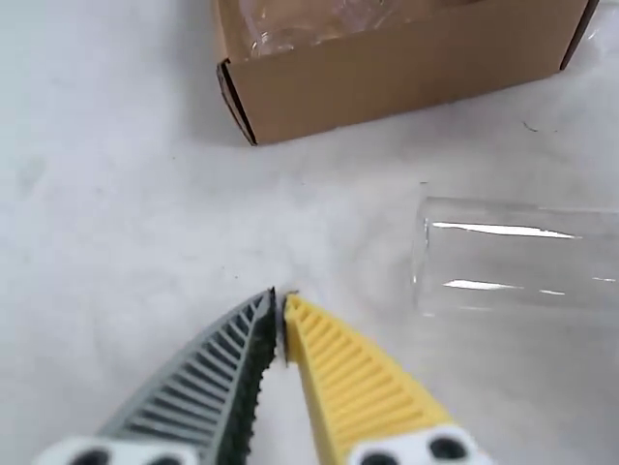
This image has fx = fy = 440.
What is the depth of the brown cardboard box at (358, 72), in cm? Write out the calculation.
Actual size ≈ 15.5 cm
Endpoints: (218, 72), (556, 72)
Apparent size = 556 − 218 = 338 px
Distance = focal length × actual size / apparent size = 440 × 15.5 / 338 = 20.2 cm
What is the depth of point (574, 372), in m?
0.150
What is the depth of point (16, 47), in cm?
29.8
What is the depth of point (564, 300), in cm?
15.7
